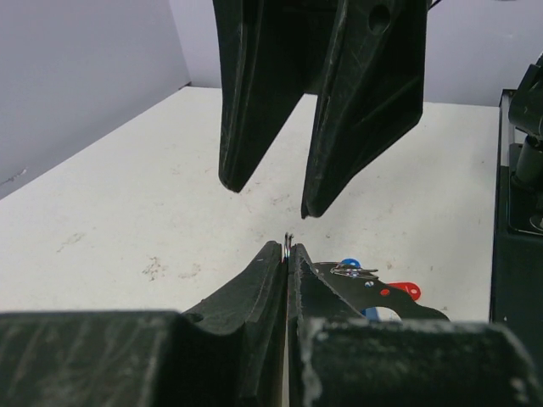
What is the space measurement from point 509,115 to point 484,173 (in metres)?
0.106

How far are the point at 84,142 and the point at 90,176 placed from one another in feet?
0.586

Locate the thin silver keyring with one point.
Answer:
(288, 244)

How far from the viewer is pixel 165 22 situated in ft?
2.890

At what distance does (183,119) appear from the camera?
2.504ft

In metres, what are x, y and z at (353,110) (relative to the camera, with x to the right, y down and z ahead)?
(0.032, -0.037, 0.143)

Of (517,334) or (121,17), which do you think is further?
(121,17)

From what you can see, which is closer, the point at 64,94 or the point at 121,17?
the point at 64,94

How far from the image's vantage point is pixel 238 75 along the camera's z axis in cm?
16.4

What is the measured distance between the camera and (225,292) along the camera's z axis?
0.092 metres

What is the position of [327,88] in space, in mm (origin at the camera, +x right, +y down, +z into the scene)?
(22, -45, 144)

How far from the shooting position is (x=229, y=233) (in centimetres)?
46.1

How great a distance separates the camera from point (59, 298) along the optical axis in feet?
1.364

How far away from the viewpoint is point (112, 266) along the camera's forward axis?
0.444 metres

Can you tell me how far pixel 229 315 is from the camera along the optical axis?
0.249ft

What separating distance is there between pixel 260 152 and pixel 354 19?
0.076m

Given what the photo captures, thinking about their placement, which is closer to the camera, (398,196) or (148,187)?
(398,196)

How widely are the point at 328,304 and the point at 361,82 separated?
0.298 ft
